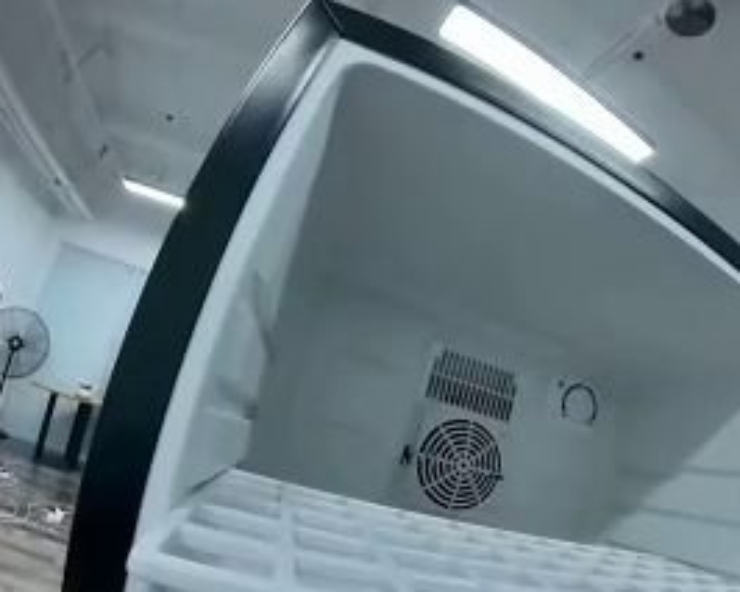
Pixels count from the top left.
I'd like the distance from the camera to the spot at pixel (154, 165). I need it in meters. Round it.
Its depth is about 4.32 meters.

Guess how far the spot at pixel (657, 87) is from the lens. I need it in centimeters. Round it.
193 centimeters.

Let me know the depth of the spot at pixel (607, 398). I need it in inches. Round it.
Maybe 15 inches.

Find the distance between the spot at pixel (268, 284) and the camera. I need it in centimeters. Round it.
Close to 19 centimeters.

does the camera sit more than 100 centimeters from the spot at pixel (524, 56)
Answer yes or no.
yes

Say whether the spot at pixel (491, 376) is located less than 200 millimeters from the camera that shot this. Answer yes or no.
no

